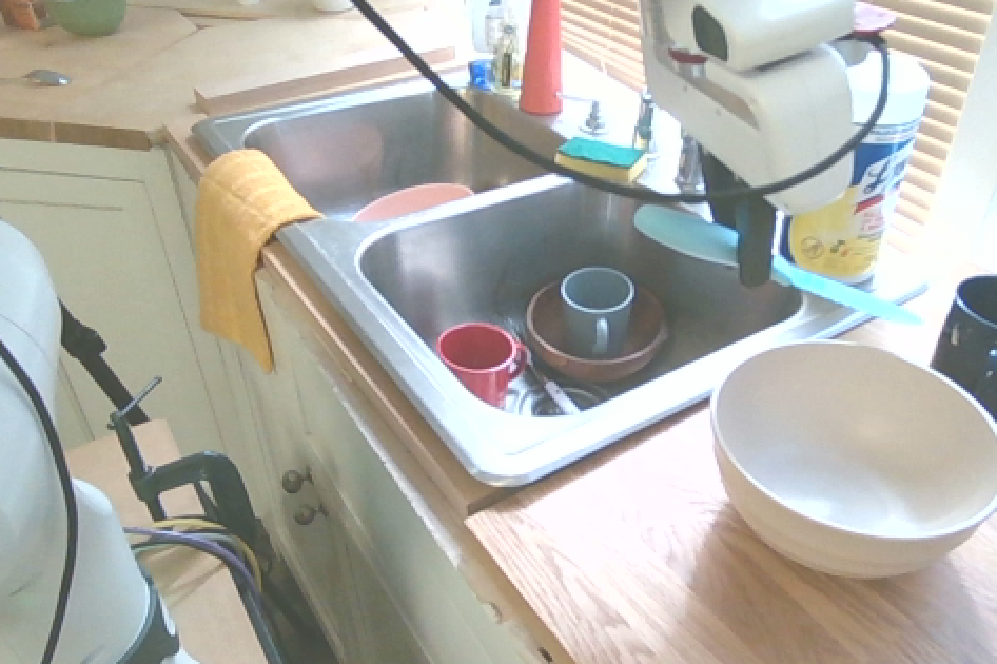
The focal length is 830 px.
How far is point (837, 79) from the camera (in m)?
0.39
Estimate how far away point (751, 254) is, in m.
0.52
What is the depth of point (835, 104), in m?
0.39
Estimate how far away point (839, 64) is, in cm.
39.0
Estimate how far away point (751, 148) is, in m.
0.44
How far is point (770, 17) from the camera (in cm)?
37.9
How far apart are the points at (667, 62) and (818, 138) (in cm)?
15.8
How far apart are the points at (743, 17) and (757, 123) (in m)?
0.06
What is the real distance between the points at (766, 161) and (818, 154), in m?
0.03
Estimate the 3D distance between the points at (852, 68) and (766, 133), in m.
0.05
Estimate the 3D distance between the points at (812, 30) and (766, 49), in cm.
2.3
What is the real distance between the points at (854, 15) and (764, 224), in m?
0.15
